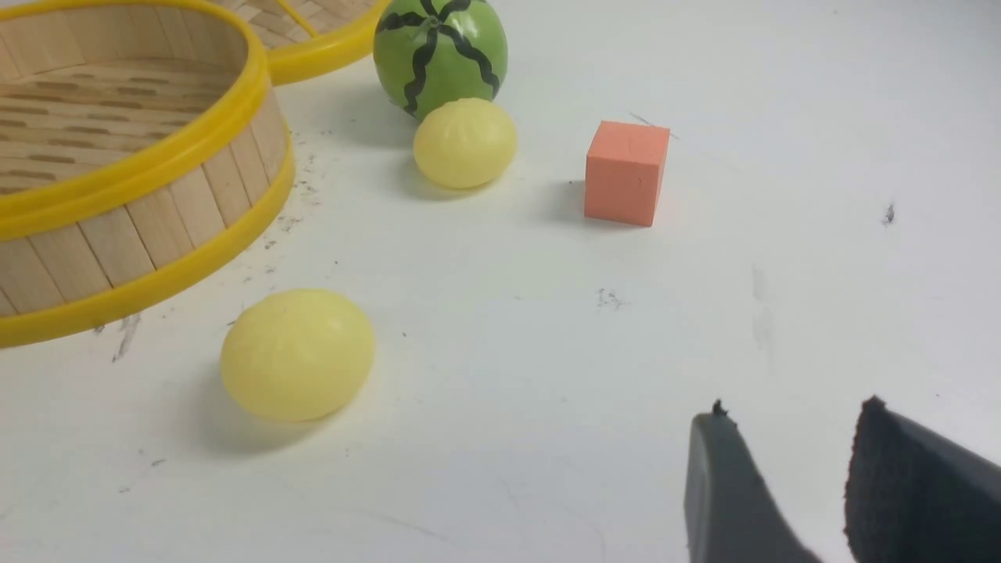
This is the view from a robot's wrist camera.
Is the measured width of the orange cube seen at (627, 153) below 0.08 metres?
A: No
B: Yes
Answer: B: Yes
To end up at the steamer basket seen at (147, 166), should the striped watermelon ball be nudged left or right?
A: right
B: left
Answer: B: left
left or right: which way does the orange cube seen at (627, 153) go to reach the striped watermelon ball?
A: right
B: left
Answer: B: left
The direction from the striped watermelon ball to the orange cube seen at (627, 153) in the image: down or up?
A: up
B: down
Answer: B: down
which way does the steamer basket seen at (147, 166) move in the image to get to the striped watermelon ball, up or down?
A: down
B: up
Answer: B: up
